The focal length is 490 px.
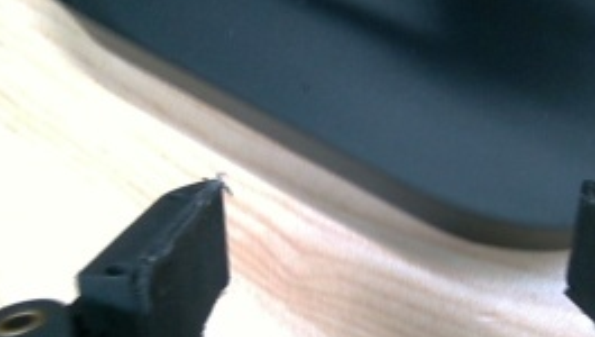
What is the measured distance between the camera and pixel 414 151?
0.172 metres

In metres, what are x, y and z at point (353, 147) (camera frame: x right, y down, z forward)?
(0.021, -0.008, 0.177)

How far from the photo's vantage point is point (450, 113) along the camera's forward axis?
174mm

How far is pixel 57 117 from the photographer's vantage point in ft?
0.693

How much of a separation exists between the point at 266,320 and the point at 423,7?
13.3 centimetres

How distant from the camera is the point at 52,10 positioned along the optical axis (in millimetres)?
235

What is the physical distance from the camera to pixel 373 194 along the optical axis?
167 millimetres

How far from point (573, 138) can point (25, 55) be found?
226 mm

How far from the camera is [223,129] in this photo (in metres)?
0.193

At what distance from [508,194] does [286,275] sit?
0.081 m

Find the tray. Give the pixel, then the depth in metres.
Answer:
[423,59], 0.185 metres

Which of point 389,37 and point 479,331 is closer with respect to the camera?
point 479,331

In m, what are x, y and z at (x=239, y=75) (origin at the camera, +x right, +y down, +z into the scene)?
(-0.022, -0.037, 0.199)

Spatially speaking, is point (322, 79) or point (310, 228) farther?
point (322, 79)

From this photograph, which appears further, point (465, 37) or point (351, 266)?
point (465, 37)

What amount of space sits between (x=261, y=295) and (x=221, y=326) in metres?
0.017

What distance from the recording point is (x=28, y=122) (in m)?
0.213

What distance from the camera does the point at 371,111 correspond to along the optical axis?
0.181 meters
